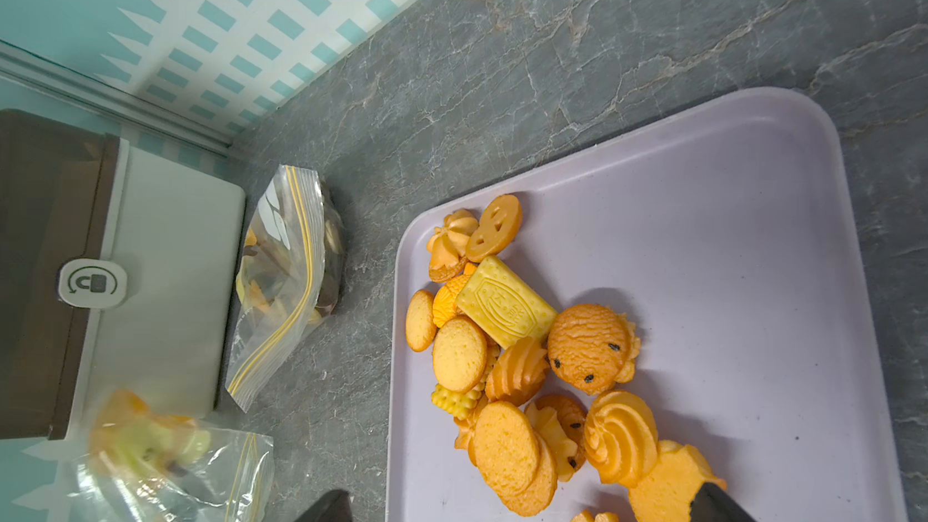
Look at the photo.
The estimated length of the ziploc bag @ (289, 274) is 13.7 cm.
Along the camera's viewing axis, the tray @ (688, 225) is 18.4 cm out.
